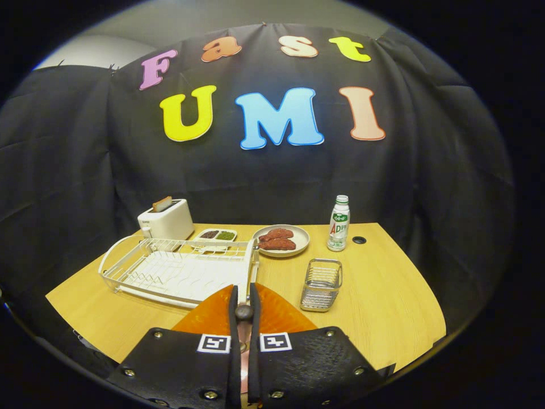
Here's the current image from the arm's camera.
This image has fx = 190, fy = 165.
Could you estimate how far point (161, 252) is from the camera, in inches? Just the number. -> 21.5
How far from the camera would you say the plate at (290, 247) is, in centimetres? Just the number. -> 60.7
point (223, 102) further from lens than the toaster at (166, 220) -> yes
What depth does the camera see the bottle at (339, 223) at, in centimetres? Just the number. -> 54.1
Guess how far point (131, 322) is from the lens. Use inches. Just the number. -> 9.3
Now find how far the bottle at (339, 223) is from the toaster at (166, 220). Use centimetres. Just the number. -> 57.5
